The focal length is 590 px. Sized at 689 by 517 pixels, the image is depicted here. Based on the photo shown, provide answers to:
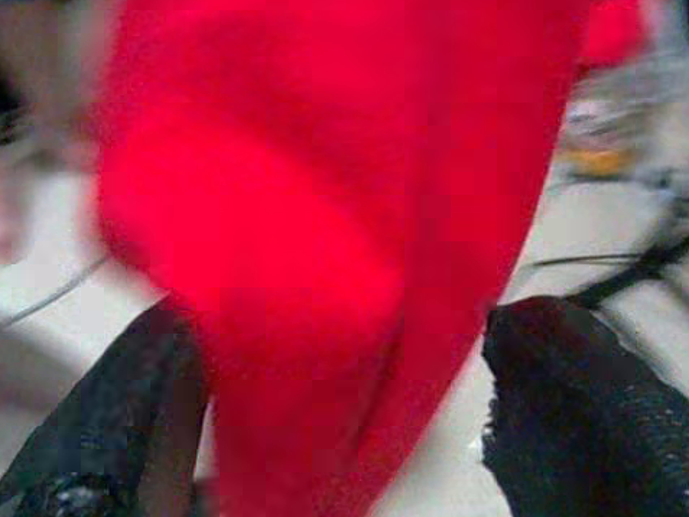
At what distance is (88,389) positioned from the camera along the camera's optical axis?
0.076 m

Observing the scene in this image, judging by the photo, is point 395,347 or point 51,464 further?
point 395,347

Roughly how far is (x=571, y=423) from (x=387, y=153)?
0.164 ft

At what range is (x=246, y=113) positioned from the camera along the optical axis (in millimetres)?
96

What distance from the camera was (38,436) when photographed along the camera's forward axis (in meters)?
0.067

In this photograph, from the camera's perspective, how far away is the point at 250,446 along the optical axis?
3.67 inches

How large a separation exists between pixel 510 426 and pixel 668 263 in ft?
3.130

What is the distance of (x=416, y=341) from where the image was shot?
0.106m

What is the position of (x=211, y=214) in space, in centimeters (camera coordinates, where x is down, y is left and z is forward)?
(-0.7, 2.1, 9.1)

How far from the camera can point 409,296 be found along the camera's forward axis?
10.1 cm

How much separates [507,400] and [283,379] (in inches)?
1.48

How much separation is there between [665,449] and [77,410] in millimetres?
67

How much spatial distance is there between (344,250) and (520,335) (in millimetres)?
30

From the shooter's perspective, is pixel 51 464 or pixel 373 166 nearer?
pixel 51 464

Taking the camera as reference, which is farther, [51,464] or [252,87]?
[252,87]

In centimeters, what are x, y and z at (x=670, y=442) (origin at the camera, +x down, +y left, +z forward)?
(2.0, -3.5, 6.4)

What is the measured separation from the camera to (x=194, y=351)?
0.086 metres

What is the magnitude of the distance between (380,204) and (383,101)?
1.8cm

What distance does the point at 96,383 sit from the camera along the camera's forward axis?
77 mm

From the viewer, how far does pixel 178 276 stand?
0.287 feet

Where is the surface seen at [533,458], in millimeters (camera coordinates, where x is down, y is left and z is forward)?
(29, -27, 85)
